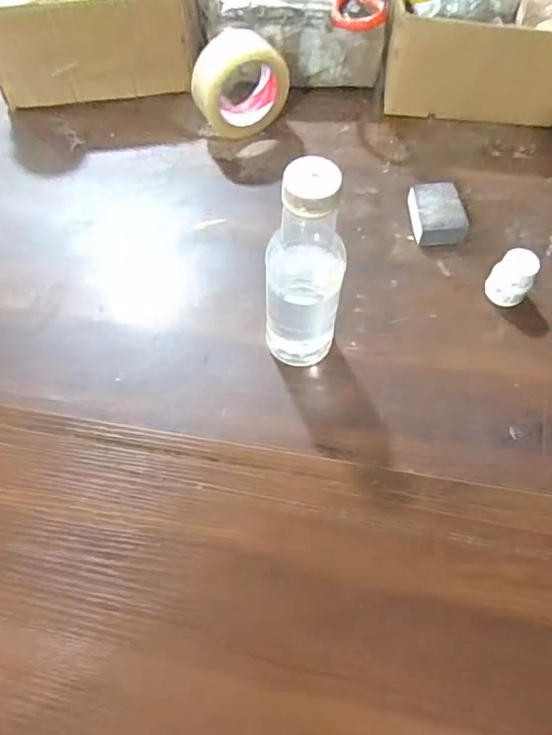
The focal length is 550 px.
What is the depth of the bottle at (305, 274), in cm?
44.3
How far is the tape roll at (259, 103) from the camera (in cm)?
63.8
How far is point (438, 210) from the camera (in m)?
0.590
